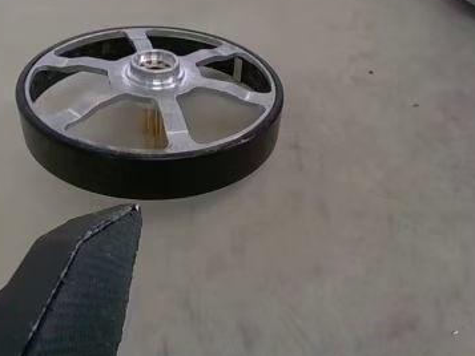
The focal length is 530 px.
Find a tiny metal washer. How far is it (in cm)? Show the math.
Location: (155, 65)
Edge pixels: (20, 112), (280, 112)
Span in the image = 280 − 20 = 260 px
True span ≈ 7.3 cm
Depth = focal length × true span / span in the image = 530 × 7.3 / 260 = 14.9 cm
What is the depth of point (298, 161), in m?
0.17
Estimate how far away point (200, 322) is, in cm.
13.7
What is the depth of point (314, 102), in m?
0.19
